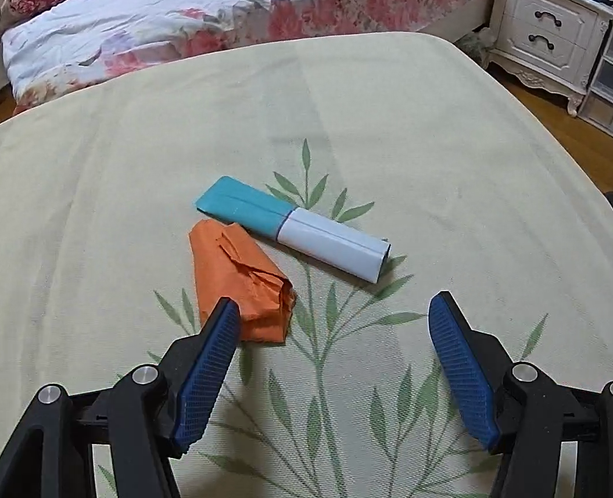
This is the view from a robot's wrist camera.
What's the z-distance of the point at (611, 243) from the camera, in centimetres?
Roughly 13.8 cm.
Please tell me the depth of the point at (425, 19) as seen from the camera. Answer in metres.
About 0.766 m from the camera.
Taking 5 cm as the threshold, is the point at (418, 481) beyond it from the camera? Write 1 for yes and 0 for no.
1
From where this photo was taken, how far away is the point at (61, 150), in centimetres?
About 20.9 cm.
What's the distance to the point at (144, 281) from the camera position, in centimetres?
About 14.8 cm from the camera.
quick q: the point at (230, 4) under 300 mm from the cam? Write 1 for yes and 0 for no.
0
